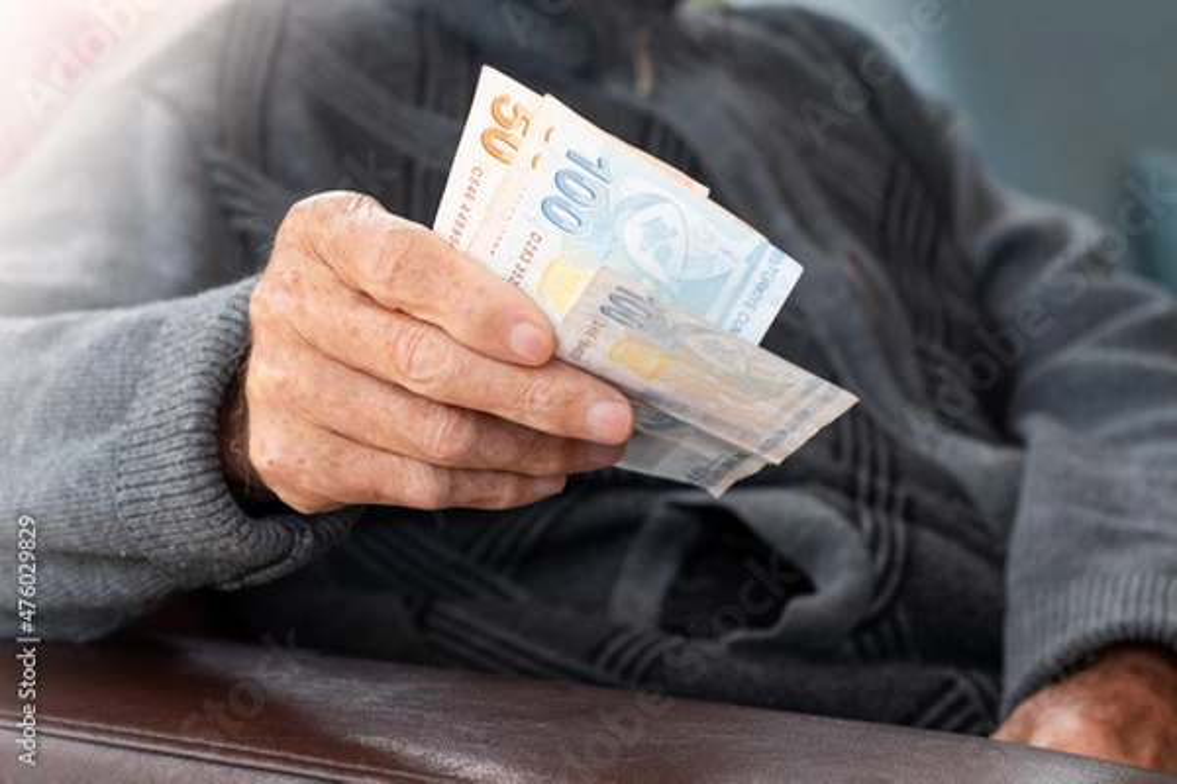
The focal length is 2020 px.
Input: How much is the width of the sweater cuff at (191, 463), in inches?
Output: ~3.7 inches
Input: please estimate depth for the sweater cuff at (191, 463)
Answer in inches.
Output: ~25.9 inches
